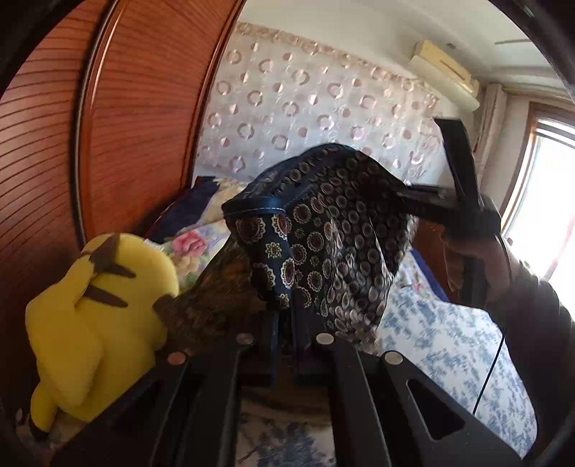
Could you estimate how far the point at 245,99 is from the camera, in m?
Its depth is about 1.609 meters.
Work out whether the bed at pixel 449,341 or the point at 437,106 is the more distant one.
I'd go with the point at 437,106.
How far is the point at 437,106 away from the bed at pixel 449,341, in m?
2.265 meters
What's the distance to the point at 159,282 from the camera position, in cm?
Estimated at 34.1 centimeters.
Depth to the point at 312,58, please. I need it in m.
It's roughly 1.411 meters from the lens.
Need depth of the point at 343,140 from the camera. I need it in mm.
About 1778 millimeters from the camera.
